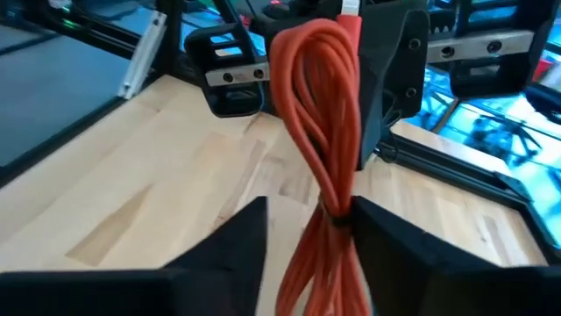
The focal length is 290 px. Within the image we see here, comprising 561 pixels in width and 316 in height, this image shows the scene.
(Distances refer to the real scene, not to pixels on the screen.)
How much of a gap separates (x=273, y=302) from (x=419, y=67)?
25.4 cm

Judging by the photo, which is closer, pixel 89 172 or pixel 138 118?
pixel 89 172

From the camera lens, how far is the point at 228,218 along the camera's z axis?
0.343m

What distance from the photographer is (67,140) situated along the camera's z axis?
0.352 meters

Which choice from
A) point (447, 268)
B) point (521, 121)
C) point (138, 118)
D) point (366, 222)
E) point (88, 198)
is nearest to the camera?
point (447, 268)

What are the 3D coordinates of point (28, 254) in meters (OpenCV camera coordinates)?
(-0.232, 0.086, 0.253)

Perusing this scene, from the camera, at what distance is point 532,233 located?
19.56 inches

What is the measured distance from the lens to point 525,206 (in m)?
0.532

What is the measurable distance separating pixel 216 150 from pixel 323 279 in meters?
0.344

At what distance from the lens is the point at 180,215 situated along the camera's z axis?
32.6cm

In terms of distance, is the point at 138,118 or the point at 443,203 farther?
the point at 443,203

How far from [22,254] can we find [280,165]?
304mm

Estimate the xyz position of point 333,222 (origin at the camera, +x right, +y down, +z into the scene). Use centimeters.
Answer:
(1.6, 2.2, 9.7)

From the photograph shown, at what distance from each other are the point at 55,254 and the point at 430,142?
65.5 cm

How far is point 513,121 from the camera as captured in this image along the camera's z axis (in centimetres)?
309.3

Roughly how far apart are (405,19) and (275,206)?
290mm

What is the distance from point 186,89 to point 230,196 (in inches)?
9.78

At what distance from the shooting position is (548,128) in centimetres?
300.6

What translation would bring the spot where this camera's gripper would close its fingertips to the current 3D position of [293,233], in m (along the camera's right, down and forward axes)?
(-0.002, 0.074, 0.246)

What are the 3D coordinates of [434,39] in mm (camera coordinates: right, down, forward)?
(76, -62, 145)

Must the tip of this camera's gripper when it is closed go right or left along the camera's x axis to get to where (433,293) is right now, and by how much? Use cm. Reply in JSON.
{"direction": "right", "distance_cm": 1.9}

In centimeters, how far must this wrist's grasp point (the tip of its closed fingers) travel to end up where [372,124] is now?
3.9

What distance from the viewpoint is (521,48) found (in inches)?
5.36

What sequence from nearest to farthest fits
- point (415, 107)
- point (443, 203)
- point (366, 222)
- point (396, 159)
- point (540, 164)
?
1. point (366, 222)
2. point (415, 107)
3. point (443, 203)
4. point (396, 159)
5. point (540, 164)

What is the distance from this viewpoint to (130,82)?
0.454 metres

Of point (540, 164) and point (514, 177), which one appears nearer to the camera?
point (514, 177)

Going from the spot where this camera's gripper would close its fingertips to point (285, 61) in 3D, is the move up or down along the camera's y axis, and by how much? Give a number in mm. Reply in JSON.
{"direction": "up", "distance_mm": 46}
